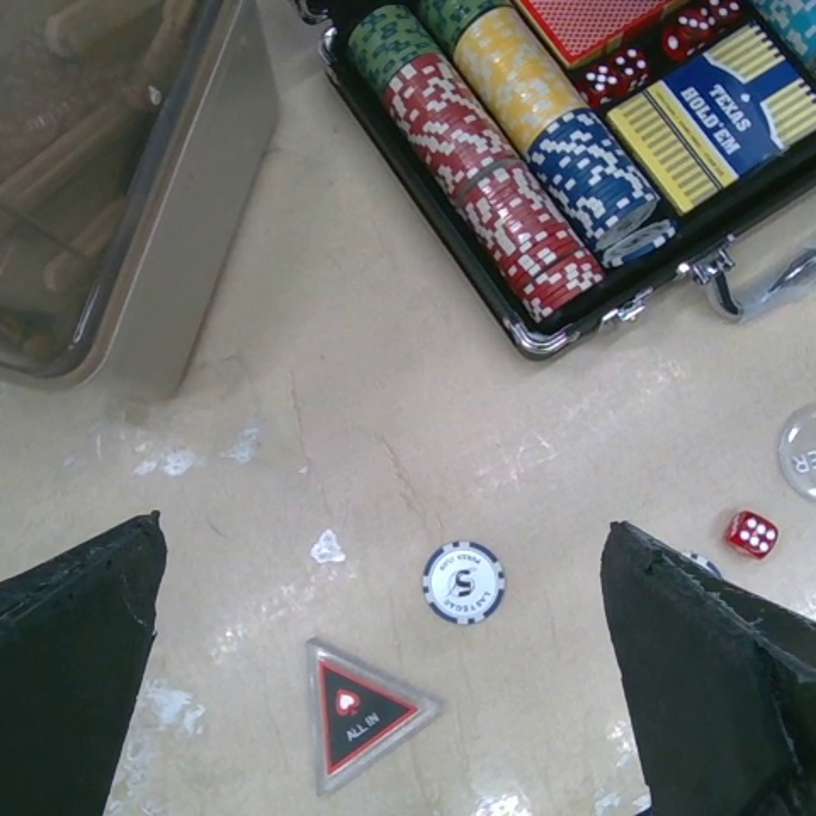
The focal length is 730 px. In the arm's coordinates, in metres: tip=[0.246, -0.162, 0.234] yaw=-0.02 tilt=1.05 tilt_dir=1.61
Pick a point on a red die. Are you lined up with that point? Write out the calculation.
Red die: pixel (748, 531)
Where the gripper would land, going straight down: (445, 552)
Error right in the image: about 0.145 m
Error up in the image: about 0.010 m
Image right, in the arm's axes = (cos(yaw), sin(yaw)) = (cos(-0.02), sin(-0.02)) = (1.000, -0.020)
Image up, in the arm's axes = (-sin(yaw), cos(yaw)) = (0.020, 1.000)
Move = error right * image right + error up * image up = 0.145 * (1.000, -0.020) + 0.010 * (0.020, 1.000) = (0.145, 0.007) m
New position = tip + move = (0.246, -0.162) + (0.145, 0.007) = (0.391, -0.155) m
Length of the move = sqrt(0.145^2 + 0.007^2) = 0.145 m
Lined up (within 0.02 m)? 0.145 >= 0.02, so no
